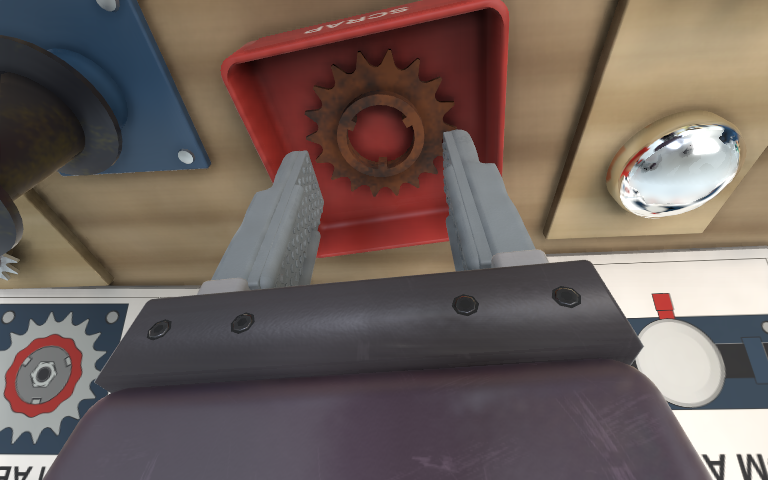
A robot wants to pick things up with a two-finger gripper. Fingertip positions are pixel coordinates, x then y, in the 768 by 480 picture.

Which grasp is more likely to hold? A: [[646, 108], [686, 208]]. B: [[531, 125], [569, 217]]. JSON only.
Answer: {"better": "A", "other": "misses"}

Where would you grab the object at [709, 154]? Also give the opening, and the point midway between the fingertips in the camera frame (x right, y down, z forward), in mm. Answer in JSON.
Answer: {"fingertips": [[599, 213], [754, 99]], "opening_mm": 80, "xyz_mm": [150, -40, 179]}

